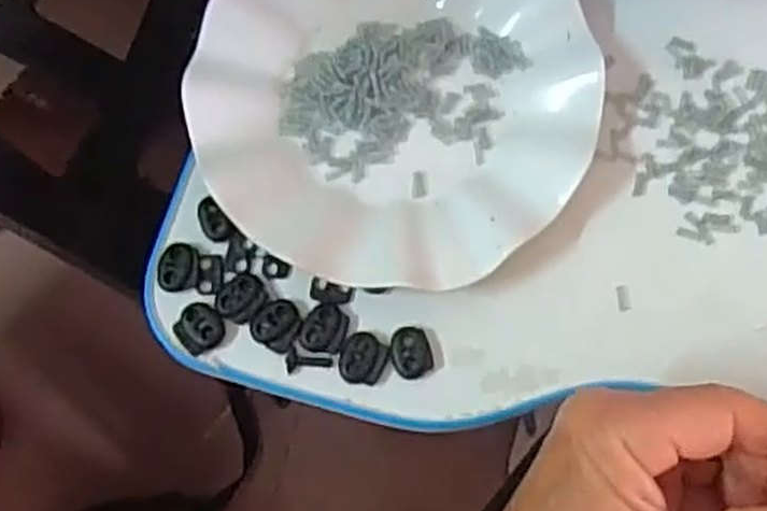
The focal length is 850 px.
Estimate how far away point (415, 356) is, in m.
0.356
